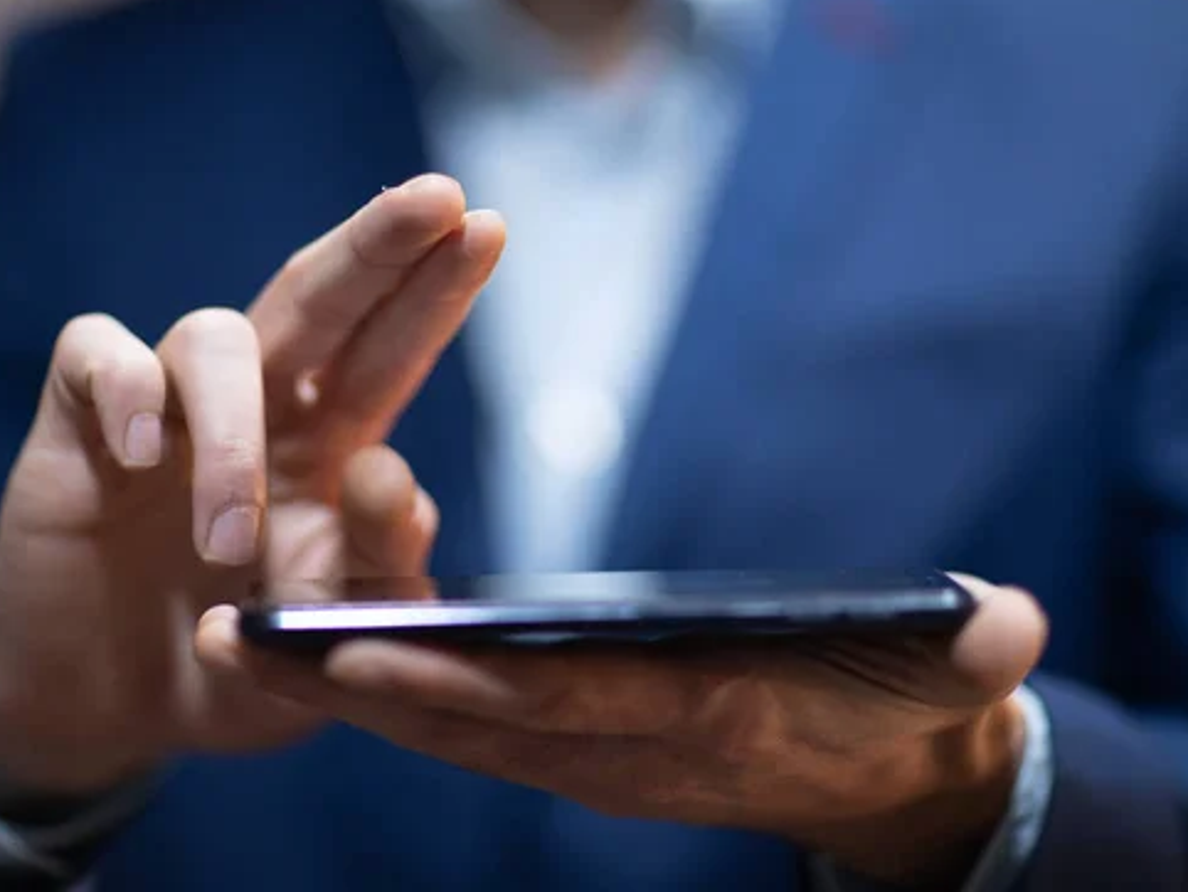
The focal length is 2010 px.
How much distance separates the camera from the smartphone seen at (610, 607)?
around 40.2 centimeters
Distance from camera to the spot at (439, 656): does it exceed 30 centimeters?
yes
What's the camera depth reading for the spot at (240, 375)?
around 47.5 centimeters
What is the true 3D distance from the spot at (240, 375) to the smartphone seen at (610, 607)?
around 12.1 centimeters
